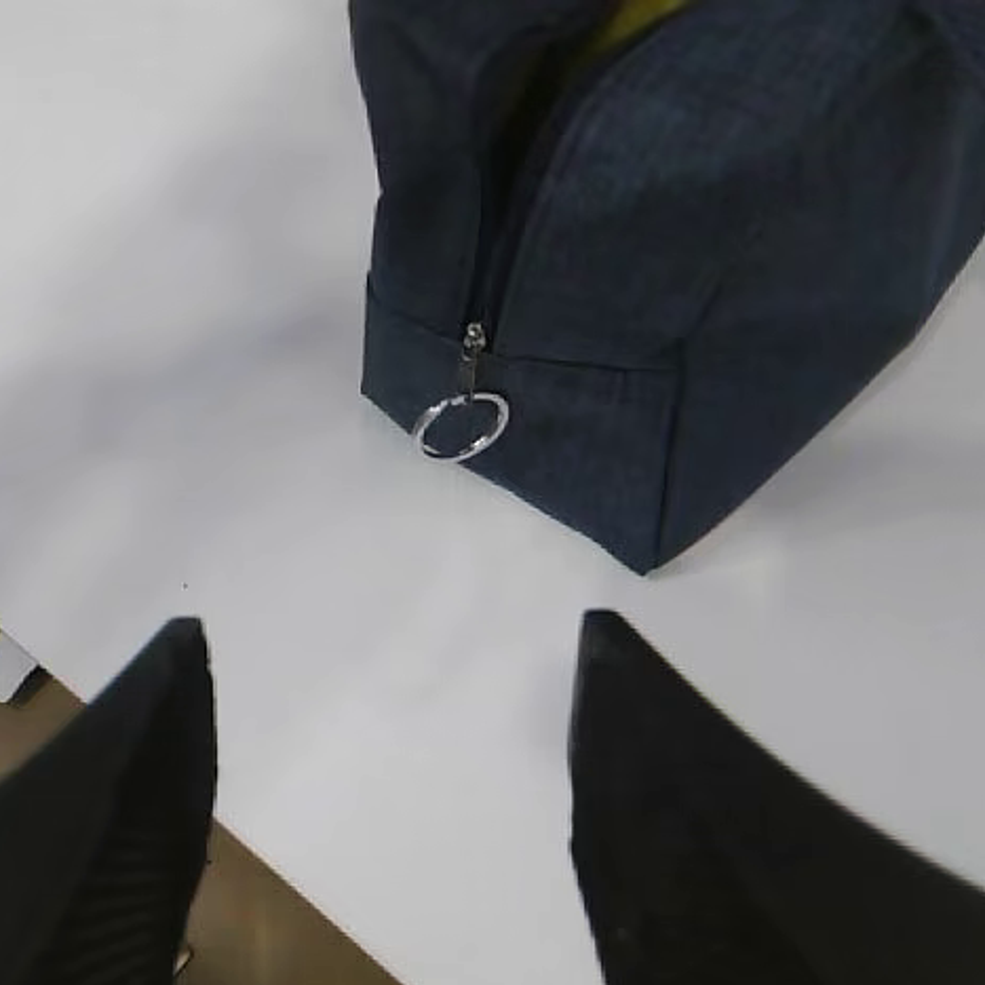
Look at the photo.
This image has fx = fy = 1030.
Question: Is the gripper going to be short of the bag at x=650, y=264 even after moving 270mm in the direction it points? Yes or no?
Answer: No

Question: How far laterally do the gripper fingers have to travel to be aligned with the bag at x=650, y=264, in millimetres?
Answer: Right by 63mm

